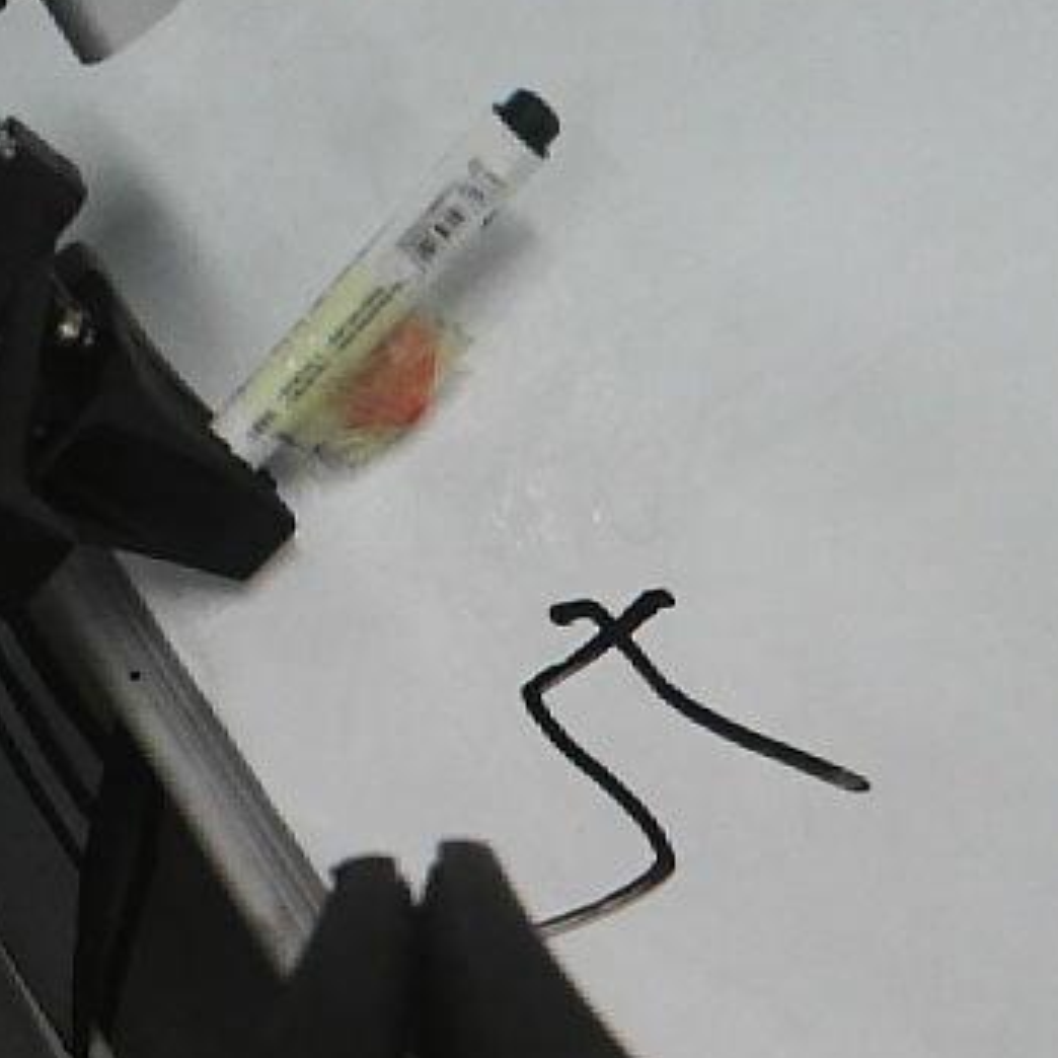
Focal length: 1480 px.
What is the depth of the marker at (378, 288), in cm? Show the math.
Real size ≈ 10.6 cm
Edge pixels: (235, 448), (544, 104)
Size in pixels = √((544 - 235)² + (448 - 104)²) = 462 px
Distance = focal length · real size / size in pixels = 1480 · 10.6 / 462 = 34.0 cm
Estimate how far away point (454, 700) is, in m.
0.332
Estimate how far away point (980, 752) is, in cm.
28.0
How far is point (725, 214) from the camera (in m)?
0.331
